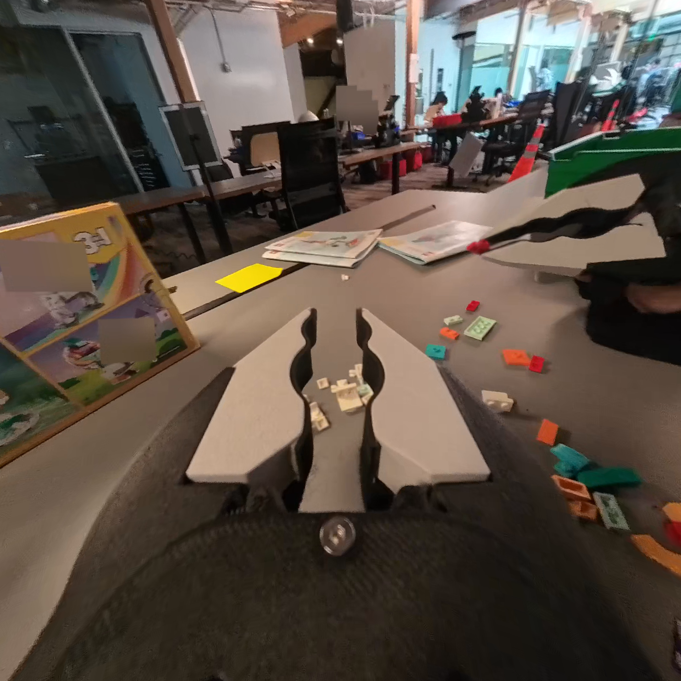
(1) What is the depth value of the point at (x=394, y=216)?
Solution: 601 millimeters, roughly.
(2) For this photo, is the point at (x=422, y=486) or the point at (x=427, y=238) closer to the camera?
Solution: Going with the point at (x=422, y=486).
(3) Say the depth of the point at (x=321, y=344).
Solution: I'd say 282 millimeters.
